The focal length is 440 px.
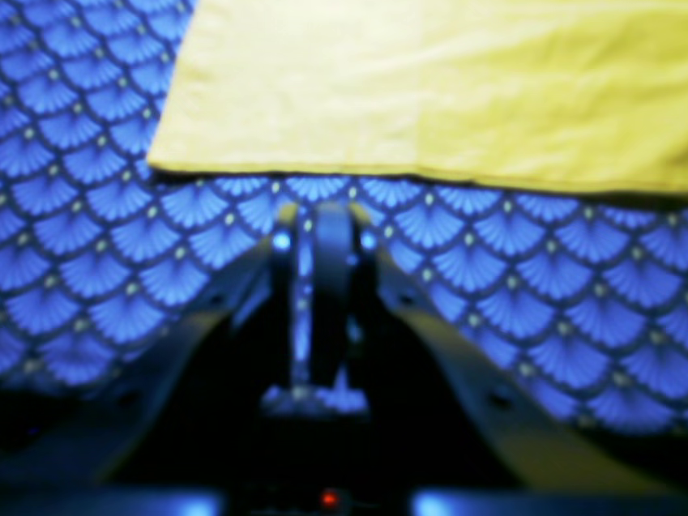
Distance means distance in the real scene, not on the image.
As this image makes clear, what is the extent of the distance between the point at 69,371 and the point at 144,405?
158mm

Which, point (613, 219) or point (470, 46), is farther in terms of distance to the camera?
point (470, 46)

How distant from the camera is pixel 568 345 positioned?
200 mm

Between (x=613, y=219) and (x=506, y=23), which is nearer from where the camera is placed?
(x=613, y=219)

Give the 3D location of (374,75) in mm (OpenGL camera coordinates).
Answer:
(16, 101, -246)

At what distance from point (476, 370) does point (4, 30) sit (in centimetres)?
33.0

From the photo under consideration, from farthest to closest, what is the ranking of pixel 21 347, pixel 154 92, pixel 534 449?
pixel 154 92
pixel 21 347
pixel 534 449

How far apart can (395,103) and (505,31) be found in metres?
0.084

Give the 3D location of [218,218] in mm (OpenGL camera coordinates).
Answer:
(-63, 20, -216)

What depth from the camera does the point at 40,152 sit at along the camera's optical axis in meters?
0.225

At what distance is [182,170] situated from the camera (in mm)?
220

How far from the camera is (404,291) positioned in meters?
0.090

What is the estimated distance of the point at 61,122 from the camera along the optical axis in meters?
0.232

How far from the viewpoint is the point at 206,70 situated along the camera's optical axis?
0.245 meters

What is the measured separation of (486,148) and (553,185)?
3.7 cm

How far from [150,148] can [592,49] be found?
0.824ft

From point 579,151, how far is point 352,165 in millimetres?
116

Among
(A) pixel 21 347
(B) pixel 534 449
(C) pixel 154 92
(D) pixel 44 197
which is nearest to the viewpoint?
(B) pixel 534 449

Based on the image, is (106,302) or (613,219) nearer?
(106,302)

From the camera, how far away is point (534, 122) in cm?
24.0

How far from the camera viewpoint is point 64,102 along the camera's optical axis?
23.7cm

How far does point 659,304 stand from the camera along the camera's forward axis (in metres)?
0.209

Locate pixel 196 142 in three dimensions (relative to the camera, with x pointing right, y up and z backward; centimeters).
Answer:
(-7.8, 6.1, -22.7)
